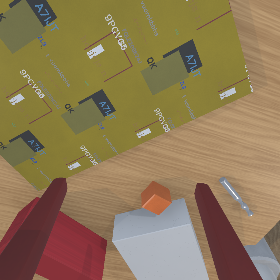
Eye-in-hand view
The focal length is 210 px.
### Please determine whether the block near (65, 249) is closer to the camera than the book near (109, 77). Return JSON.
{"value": false}

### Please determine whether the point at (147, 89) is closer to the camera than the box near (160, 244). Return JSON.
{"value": true}

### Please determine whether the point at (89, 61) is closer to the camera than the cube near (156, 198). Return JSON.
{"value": true}

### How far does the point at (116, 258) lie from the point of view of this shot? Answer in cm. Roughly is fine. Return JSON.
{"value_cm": 32}

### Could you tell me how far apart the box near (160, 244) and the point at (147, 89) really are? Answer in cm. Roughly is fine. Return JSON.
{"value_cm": 18}

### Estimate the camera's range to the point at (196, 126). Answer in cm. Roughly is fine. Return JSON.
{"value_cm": 21}

